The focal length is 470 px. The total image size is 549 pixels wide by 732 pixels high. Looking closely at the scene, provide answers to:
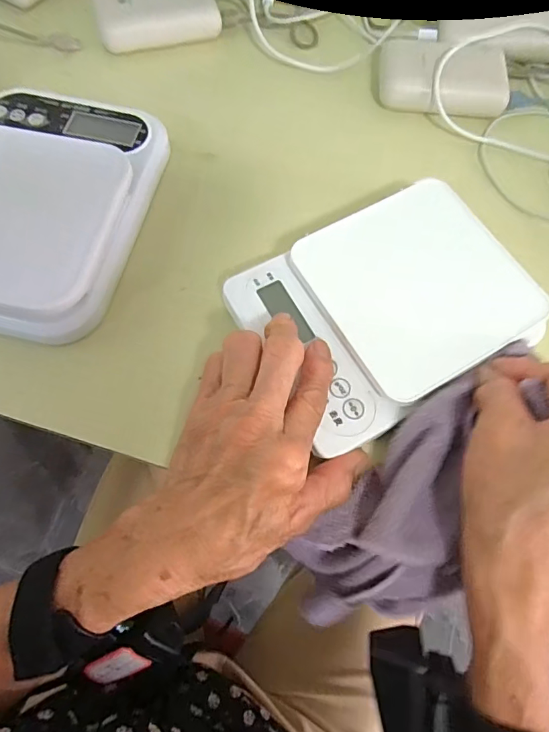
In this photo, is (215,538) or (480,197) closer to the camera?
(215,538)

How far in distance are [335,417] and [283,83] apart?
0.981ft

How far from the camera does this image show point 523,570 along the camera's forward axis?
8.41 inches

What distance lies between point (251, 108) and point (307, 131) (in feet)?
0.170

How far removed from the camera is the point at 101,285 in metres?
0.310

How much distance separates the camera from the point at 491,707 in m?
0.215

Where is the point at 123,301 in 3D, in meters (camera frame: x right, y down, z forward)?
(-0.103, -0.044, 0.322)

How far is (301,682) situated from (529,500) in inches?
14.34

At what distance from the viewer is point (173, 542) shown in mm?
237

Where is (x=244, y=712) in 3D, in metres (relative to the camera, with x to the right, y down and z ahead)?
(-0.023, 0.264, 0.359)

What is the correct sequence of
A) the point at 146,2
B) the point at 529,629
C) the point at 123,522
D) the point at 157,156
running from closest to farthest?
the point at 529,629
the point at 123,522
the point at 157,156
the point at 146,2

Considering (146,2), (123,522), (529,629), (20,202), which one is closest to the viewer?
(529,629)

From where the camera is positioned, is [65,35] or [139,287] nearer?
[139,287]

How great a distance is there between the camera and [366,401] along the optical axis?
281 millimetres

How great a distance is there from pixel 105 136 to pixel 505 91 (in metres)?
0.321

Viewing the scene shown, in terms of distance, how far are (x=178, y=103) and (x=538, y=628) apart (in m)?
0.431

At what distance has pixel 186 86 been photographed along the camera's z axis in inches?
15.82

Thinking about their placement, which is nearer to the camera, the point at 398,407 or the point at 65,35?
the point at 398,407

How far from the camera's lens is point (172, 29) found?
1.354ft

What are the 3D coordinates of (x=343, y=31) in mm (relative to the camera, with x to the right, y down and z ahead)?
(63, -305, 430)

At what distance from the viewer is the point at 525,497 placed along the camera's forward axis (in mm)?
214

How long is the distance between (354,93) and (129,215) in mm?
221

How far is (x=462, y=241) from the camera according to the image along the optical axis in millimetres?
311
